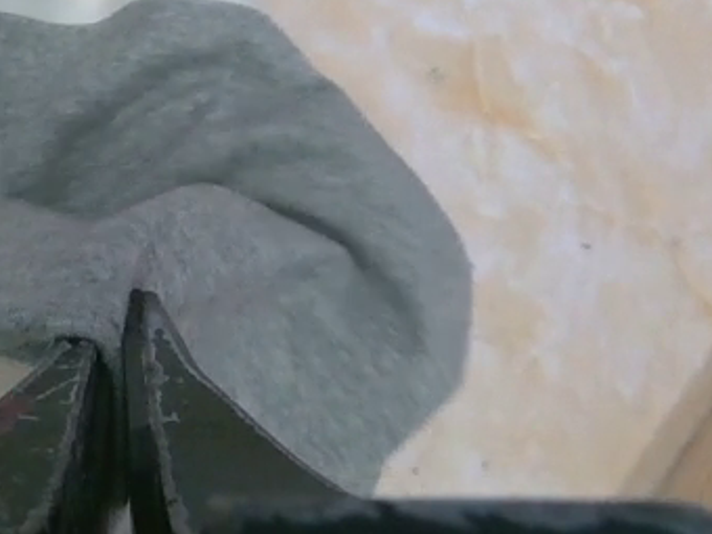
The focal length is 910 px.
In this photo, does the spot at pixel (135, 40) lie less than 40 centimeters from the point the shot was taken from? Yep
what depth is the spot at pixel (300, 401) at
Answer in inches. Roughly 9.2 inches.
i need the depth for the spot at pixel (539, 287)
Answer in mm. About 343 millimeters from the camera.
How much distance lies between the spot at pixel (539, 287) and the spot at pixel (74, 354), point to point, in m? 0.253 meters or so.
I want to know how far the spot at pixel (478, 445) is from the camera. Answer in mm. It's roughly 323 millimeters from the lens.
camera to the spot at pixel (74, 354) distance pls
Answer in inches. It's roughly 4.3 inches from the lens.
